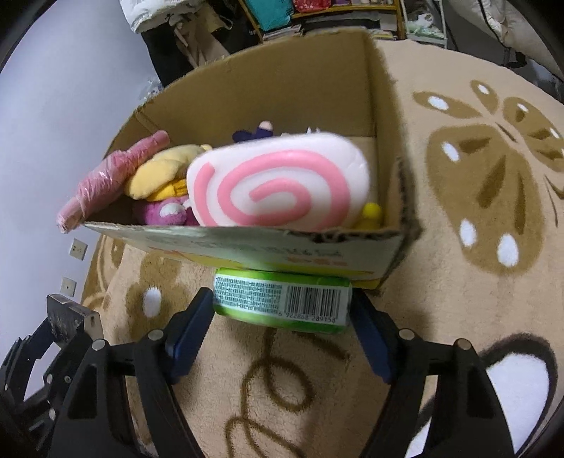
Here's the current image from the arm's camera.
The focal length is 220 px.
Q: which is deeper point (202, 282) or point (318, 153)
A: It would be point (202, 282).
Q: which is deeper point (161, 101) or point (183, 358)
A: It would be point (161, 101).
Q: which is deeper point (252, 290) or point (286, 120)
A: It would be point (286, 120).
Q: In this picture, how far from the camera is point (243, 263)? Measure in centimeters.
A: The depth is 11 centimetres.
